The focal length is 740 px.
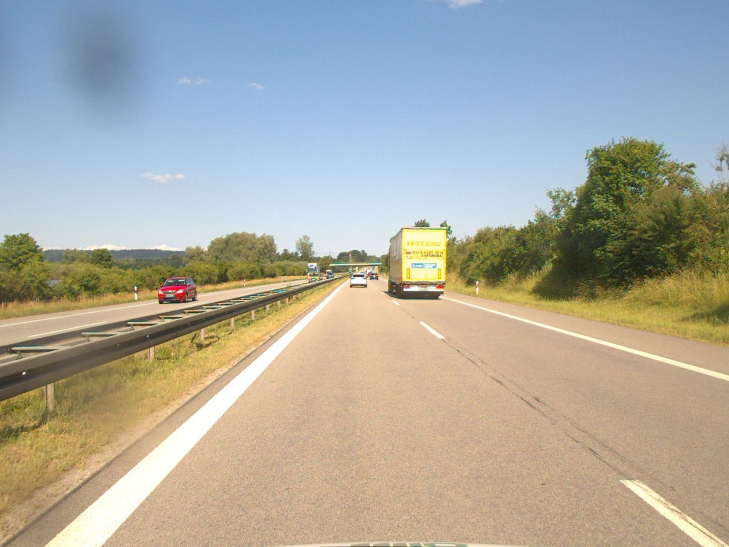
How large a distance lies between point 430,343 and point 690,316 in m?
13.0

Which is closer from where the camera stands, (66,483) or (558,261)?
(66,483)

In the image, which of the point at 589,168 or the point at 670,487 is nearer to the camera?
the point at 670,487

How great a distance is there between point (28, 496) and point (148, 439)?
1670 millimetres

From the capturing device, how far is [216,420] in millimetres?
7539

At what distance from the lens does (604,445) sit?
6554 mm

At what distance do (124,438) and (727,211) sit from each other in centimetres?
2847

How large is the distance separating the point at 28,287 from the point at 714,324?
50638 mm

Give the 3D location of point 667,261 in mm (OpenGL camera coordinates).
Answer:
(13052, 497, -31573)

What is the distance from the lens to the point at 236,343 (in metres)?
15.1

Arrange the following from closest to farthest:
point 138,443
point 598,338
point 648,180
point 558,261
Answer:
point 138,443, point 598,338, point 648,180, point 558,261

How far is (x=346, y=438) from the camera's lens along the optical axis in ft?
22.6

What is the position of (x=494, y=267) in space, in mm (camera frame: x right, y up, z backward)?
(11457, 520, -64900)

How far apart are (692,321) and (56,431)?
2101 cm

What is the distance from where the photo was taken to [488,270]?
69.0 metres

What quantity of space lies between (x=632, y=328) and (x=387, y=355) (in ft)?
32.6

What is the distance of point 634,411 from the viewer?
8.20 metres

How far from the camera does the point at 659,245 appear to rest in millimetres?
30230

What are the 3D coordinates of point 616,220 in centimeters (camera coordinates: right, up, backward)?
(1218, 244, -3548)

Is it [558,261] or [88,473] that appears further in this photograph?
[558,261]

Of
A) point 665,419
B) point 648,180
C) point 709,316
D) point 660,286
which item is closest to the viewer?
point 665,419

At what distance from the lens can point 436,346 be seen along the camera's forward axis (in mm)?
15088

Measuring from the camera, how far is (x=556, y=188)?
50.3m
